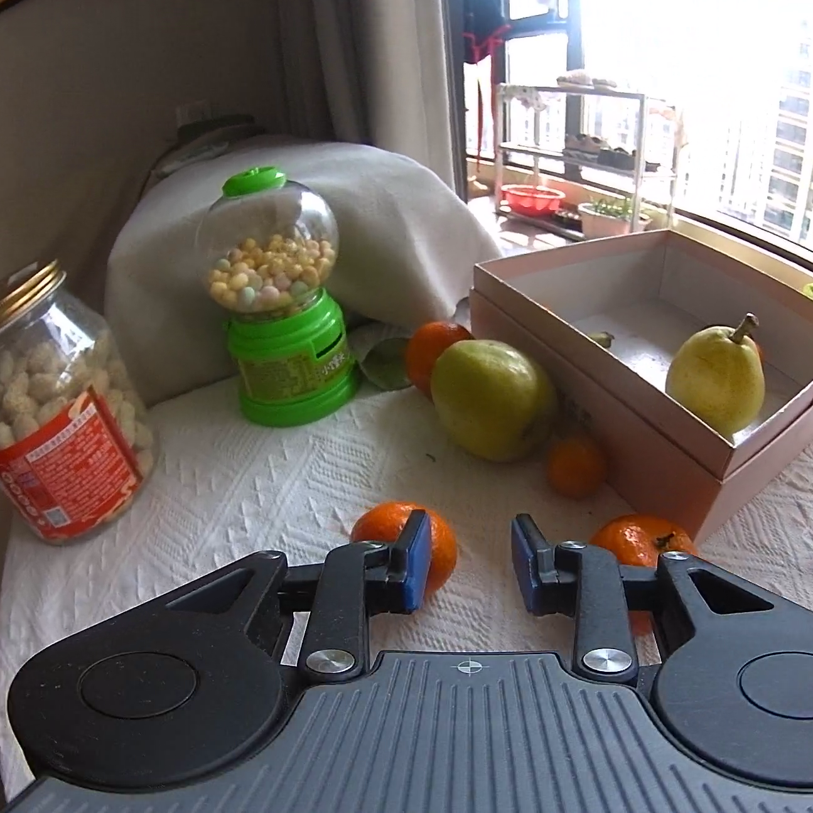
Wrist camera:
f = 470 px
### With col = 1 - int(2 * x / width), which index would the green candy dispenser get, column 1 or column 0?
Column 1

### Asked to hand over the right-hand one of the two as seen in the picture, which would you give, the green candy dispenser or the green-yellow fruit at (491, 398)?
The green-yellow fruit

